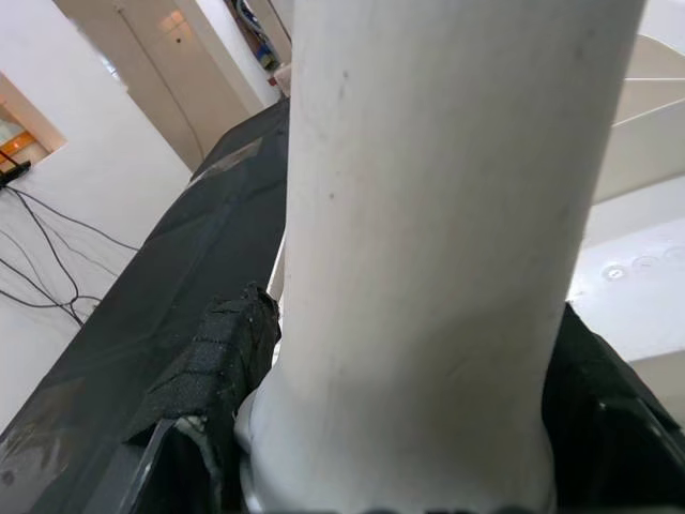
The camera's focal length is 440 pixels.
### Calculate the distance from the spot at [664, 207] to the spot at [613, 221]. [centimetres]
1.9 centimetres

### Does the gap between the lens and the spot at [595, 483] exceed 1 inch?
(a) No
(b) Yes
(b) Yes

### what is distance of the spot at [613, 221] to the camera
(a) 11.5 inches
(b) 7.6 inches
(b) 7.6 inches

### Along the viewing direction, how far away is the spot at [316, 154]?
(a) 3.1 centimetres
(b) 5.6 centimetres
(b) 5.6 centimetres

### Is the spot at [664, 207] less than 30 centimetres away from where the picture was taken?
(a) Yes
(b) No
(a) Yes

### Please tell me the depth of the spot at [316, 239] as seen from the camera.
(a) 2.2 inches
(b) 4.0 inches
(a) 2.2 inches

